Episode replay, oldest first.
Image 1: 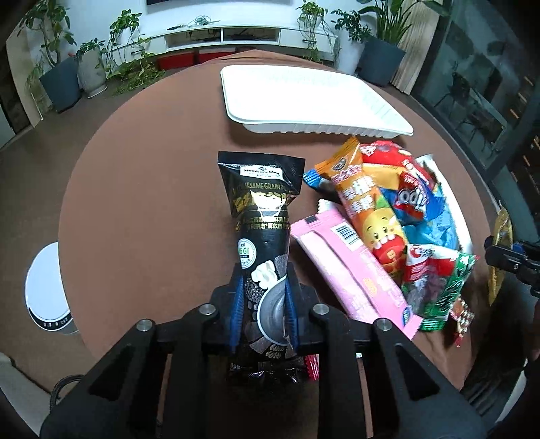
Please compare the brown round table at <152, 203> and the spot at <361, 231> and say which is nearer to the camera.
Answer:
The spot at <361, 231>
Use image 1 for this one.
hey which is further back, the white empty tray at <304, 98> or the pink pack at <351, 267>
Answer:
The white empty tray
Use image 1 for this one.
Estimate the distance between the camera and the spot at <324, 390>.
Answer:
0.042 m
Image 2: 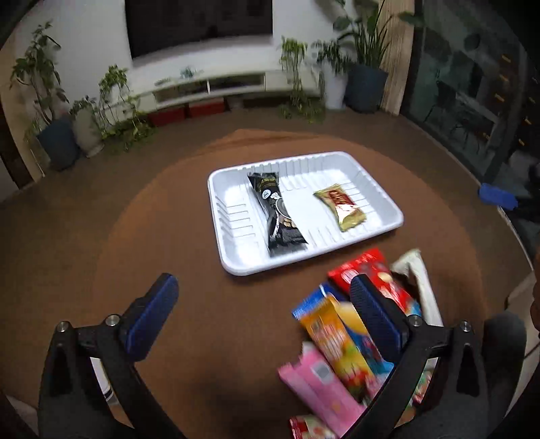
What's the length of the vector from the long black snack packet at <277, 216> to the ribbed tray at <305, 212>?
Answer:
0.067 m
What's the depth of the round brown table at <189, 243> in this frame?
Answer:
0.303 m
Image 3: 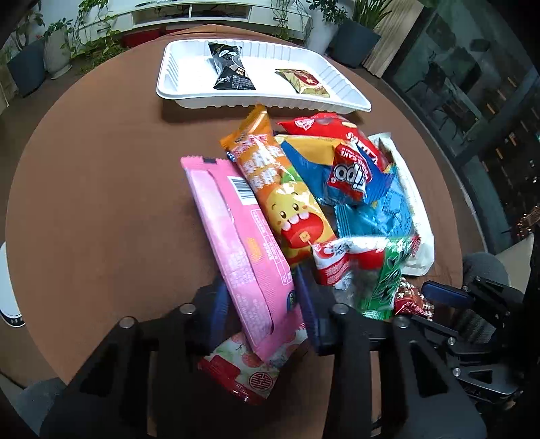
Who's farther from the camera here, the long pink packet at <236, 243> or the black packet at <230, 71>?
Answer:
The black packet
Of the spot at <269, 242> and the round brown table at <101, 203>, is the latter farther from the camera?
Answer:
Yes
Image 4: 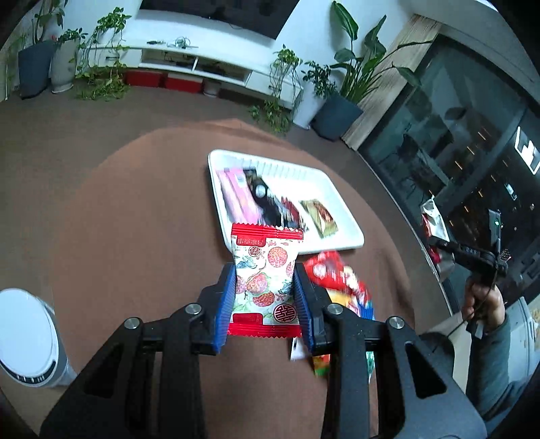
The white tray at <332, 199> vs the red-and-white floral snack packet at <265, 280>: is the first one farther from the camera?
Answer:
Yes
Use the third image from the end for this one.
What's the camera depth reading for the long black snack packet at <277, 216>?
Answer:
0.297 m
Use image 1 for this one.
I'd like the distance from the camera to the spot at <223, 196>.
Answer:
0.187 m
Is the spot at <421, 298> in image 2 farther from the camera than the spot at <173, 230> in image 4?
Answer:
No
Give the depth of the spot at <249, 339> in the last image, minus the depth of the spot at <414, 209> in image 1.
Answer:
0.090 m
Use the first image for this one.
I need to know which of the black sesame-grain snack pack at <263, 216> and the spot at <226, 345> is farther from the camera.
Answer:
The black sesame-grain snack pack at <263, 216>
